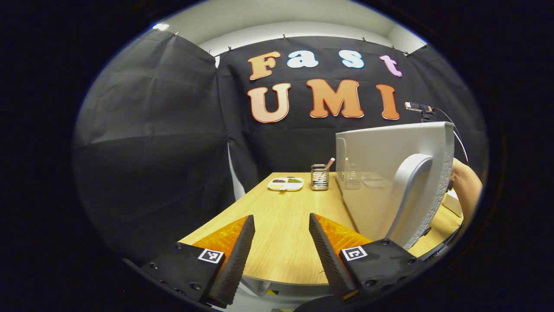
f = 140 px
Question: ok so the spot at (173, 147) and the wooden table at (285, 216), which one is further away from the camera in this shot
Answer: The spot at (173, 147) is the farther one.

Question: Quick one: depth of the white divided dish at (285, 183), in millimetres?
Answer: 643 millimetres from the camera.

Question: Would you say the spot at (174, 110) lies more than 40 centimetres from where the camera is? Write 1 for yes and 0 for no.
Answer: 1

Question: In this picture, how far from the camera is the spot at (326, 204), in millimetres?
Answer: I'd estimate 416 millimetres.

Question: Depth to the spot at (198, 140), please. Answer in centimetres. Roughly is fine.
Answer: It's roughly 73 centimetres from the lens.

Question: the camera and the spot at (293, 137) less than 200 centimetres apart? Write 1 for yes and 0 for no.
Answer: 1

